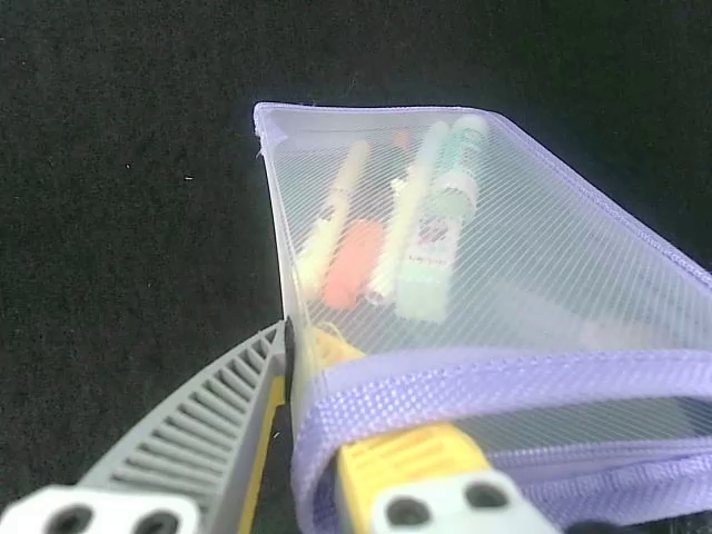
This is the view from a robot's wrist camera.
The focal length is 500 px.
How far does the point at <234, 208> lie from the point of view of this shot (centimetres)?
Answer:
The depth is 29.9 cm.
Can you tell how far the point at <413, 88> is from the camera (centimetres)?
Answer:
The camera is 33.0 cm from the point at <413, 88>.
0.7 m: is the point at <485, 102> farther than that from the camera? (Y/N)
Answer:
N
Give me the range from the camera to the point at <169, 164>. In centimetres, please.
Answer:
Depth: 29.5 cm.
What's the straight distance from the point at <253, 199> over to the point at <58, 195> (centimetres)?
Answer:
Looks like 10.6 cm.
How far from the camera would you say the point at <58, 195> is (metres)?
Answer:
Its depth is about 0.282 m.
